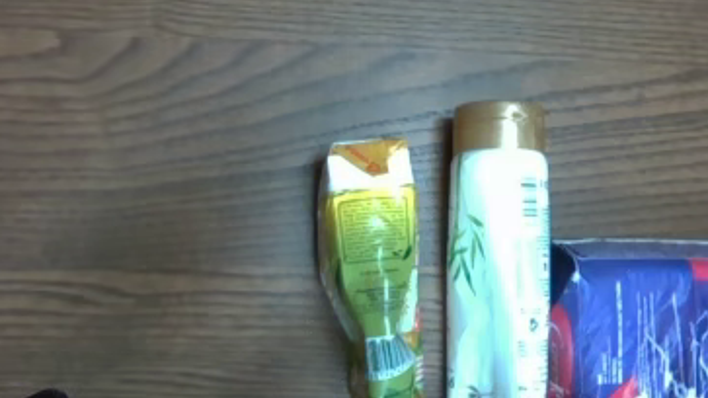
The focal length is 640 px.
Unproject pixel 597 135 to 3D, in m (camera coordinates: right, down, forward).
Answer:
(0.143, -0.037, 0.362)

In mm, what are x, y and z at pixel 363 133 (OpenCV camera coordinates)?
(6, -36, 349)

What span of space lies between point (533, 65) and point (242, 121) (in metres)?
0.168

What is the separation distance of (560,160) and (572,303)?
9.5 centimetres

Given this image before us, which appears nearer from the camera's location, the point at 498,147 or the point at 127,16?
the point at 498,147

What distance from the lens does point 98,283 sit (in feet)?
1.089

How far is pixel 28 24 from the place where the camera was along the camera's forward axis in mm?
337

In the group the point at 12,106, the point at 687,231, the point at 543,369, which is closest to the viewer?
the point at 543,369

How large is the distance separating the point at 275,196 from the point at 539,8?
0.612 feet

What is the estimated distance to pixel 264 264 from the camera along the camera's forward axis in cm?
34.0

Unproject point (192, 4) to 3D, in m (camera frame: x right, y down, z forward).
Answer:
(-0.086, -0.103, 0.345)

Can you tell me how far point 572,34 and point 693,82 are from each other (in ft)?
0.270

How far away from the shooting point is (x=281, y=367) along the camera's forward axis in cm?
33.8

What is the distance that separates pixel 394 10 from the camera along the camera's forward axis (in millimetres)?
355

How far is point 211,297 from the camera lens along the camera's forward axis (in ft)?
1.105

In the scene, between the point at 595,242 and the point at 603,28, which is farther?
the point at 603,28

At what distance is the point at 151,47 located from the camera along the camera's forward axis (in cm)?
34.2

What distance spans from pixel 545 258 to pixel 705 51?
18.4cm

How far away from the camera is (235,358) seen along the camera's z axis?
0.336 meters

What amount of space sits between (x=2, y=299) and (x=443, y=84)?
0.255 meters

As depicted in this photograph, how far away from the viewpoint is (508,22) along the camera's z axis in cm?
36.1

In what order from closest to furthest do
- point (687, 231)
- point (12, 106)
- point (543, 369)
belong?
1. point (543, 369)
2. point (12, 106)
3. point (687, 231)
